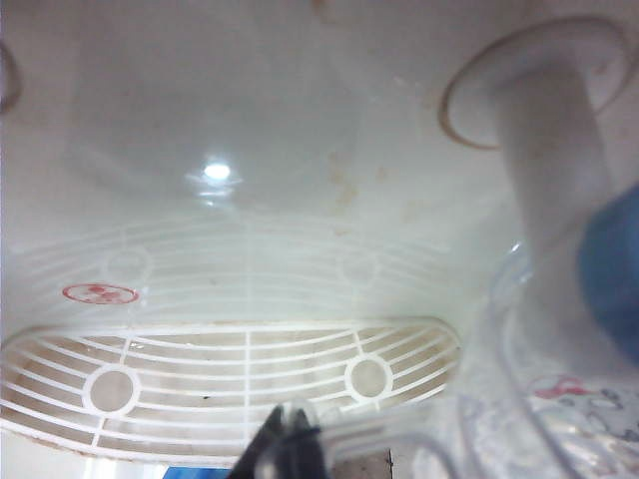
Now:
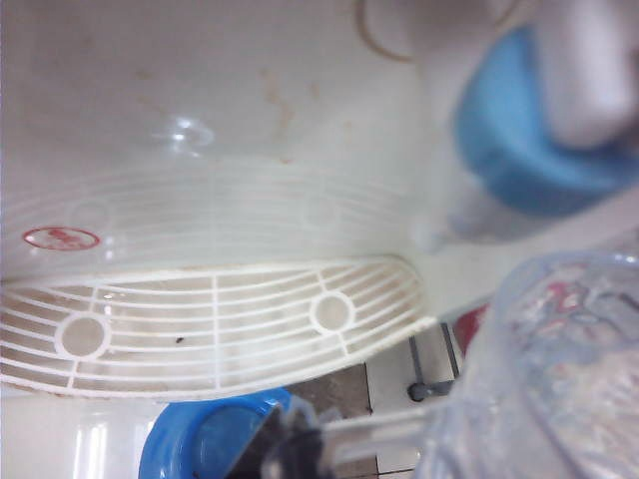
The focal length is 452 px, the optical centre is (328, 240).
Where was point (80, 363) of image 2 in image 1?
[106, 420]
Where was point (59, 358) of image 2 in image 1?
[86, 413]
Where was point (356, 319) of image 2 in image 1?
[394, 387]
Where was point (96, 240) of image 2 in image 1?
[135, 297]
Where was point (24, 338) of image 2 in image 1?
[52, 389]
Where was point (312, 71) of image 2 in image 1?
[383, 156]
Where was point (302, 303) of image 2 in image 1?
[337, 366]
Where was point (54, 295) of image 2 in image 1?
[86, 345]
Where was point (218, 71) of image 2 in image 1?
[285, 154]
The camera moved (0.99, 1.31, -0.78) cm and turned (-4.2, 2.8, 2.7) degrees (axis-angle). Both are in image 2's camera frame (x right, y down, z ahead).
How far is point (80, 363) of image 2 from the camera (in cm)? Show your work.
Match in image 1: (106, 420)
Lens distortion: small
Corrected for the turn = (106, 420) rotated by (4.2, -2.8, -2.7) degrees = (92, 397)
Disparity in y = 397 - 363 = 34 px
Pixels from centre = 397 - 240 = 157 px
Depth = (focal length × move down - pixels from centre × move ahead) / disparity = (452 × 1.31 - 157 × (-0.78)) / 34 = (592.12 - (-122.46)) / 34 = 714.58 / 34 = 21.0 cm
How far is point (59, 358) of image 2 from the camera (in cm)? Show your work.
Match in image 1: (86, 413)
Lens distortion: small
Corrected for the turn = (86, 413) rotated by (4.2, -2.8, -2.7) degrees = (71, 392)
Disparity in y = 392 - 358 = 34 px
Pixels from centre = 392 - 240 = 152 px
Depth = (focal length × move down - pixels from centre × move ahead) / disparity = (452 × 1.31 - 152 × (-0.78)) / 34 = (592.12 - (-118.56)) / 34 = 710.68 / 34 = 20.9 cm
